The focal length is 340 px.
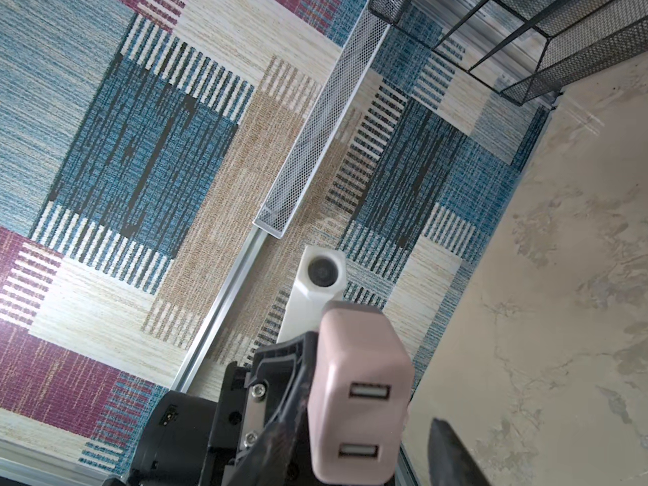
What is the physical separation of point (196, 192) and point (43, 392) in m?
0.42

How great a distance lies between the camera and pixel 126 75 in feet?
1.98

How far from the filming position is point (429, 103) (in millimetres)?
653

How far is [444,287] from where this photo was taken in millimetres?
690

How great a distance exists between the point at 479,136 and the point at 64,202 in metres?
0.76

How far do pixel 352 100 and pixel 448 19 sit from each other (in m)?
0.25

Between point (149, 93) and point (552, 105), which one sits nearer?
point (149, 93)

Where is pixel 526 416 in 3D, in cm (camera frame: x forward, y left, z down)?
(38.5, -24.5, 19.5)

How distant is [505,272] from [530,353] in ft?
0.48

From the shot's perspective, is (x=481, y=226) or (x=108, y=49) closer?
(x=108, y=49)

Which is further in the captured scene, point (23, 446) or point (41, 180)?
point (23, 446)

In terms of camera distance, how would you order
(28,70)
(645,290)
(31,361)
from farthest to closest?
(31,361), (28,70), (645,290)

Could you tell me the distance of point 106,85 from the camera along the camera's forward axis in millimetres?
603

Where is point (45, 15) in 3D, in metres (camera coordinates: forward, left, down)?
(0.586, 0.432, -0.335)

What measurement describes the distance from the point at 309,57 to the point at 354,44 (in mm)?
88

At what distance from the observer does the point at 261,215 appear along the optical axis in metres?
0.58

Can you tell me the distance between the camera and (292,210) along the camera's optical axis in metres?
0.58

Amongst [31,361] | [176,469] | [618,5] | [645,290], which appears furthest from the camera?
[31,361]

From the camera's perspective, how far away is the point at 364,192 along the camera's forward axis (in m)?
0.66

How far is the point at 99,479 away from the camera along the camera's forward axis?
0.66m

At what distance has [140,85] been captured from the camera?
0.61 metres

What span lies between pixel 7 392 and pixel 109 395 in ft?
0.51

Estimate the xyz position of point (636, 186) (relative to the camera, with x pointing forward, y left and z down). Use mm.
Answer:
(373, -377, -64)
